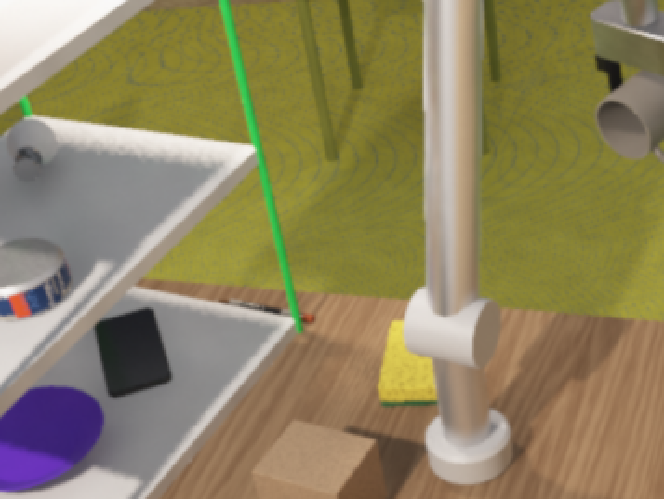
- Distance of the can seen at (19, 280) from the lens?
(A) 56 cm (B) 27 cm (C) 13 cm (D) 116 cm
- (D) 116 cm
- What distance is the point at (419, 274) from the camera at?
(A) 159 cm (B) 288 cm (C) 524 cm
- (B) 288 cm
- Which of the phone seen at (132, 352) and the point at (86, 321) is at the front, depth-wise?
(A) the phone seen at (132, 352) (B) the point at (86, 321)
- (B) the point at (86, 321)
